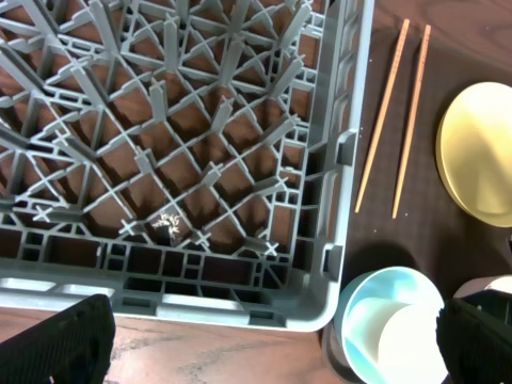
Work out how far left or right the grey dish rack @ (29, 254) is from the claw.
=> The lateral offset of the grey dish rack from the gripper fingertips is 20.8 centimeters left.
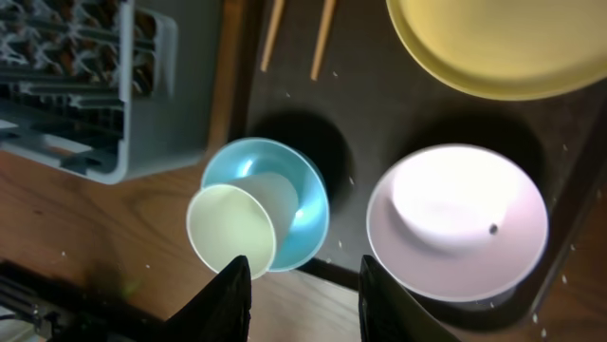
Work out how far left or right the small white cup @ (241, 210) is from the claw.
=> The lateral offset of the small white cup @ (241, 210) from the gripper fingertips is 5.1 centimeters left.
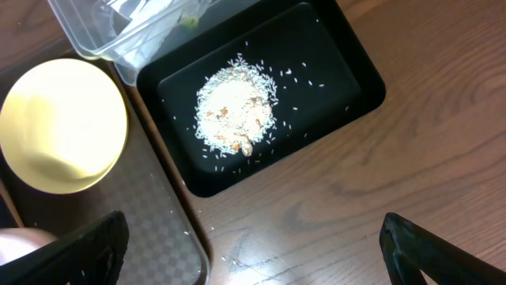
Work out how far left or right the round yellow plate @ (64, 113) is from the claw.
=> The lateral offset of the round yellow plate from the gripper fingertips is 27.3 centimeters left.
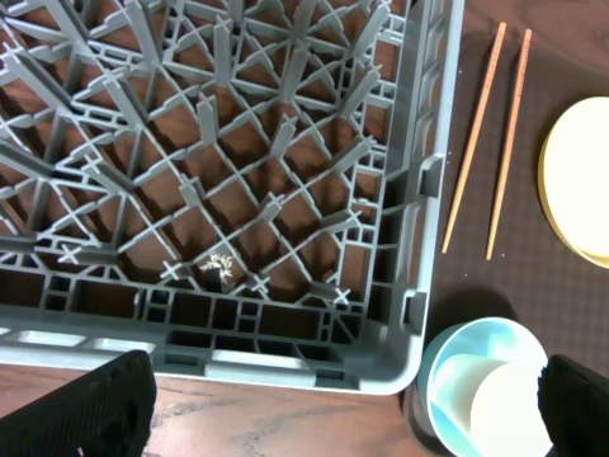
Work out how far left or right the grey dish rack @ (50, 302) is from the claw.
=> The lateral offset of the grey dish rack from the gripper fingertips is 21.0 centimeters left.
